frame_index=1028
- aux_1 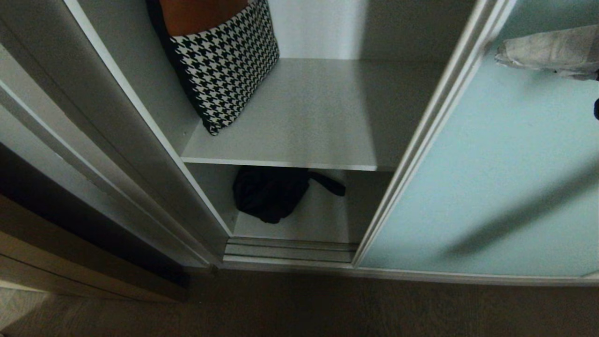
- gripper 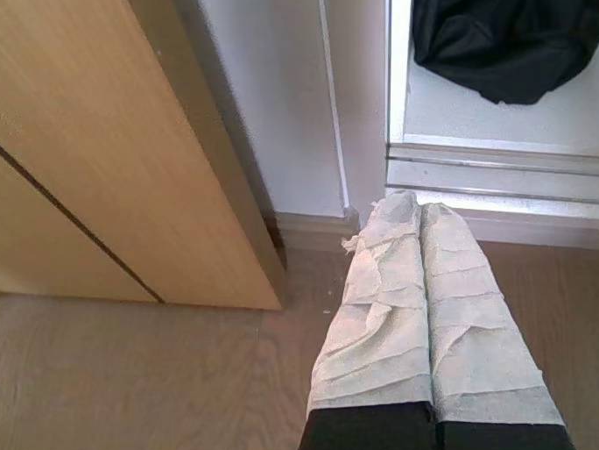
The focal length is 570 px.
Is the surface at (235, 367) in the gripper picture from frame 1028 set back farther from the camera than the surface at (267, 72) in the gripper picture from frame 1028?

yes

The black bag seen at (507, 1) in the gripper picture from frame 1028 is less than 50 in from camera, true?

yes

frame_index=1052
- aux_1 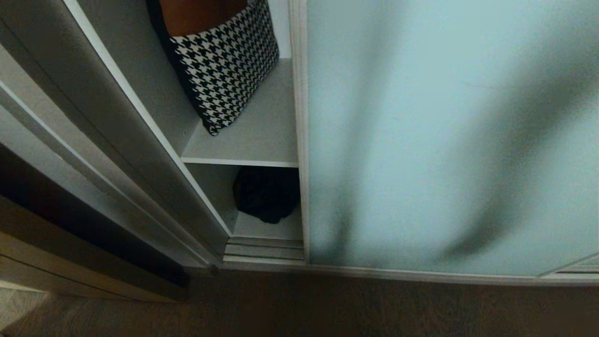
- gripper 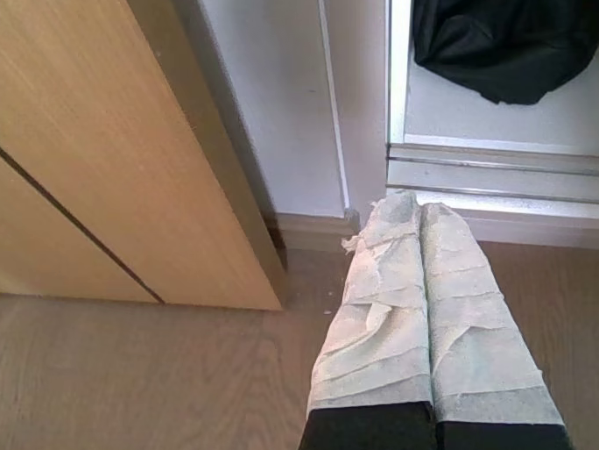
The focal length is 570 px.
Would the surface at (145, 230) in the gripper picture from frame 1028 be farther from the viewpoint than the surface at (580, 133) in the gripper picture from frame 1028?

no

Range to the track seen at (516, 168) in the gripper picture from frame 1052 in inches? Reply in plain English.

Along the camera's viewing axis, the track seen at (516, 168) in the gripper picture from frame 1052 is 28.9 in out.

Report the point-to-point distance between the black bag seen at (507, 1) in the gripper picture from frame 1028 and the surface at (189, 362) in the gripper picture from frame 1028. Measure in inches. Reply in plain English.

The vector from the black bag seen at (507, 1) in the gripper picture from frame 1028 to the surface at (189, 362) in the gripper picture from frame 1028 has a length of 24.7 in.

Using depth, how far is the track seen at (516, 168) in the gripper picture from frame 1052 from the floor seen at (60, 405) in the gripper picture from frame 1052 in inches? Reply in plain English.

The distance of the track seen at (516, 168) in the gripper picture from frame 1052 from the floor seen at (60, 405) in the gripper picture from frame 1052 is about 25.7 in.

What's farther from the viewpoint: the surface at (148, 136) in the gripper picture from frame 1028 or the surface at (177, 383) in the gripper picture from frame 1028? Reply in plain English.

Comparing the surface at (177, 383) in the gripper picture from frame 1028 and the surface at (148, 136) in the gripper picture from frame 1028, the more distant object is the surface at (177, 383) in the gripper picture from frame 1028.

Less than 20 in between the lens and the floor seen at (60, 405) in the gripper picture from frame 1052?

no

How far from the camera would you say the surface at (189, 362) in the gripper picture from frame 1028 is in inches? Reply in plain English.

The camera is separated from the surface at (189, 362) in the gripper picture from frame 1028 by 29.0 in.

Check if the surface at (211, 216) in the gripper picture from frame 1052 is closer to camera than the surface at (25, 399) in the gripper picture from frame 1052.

yes

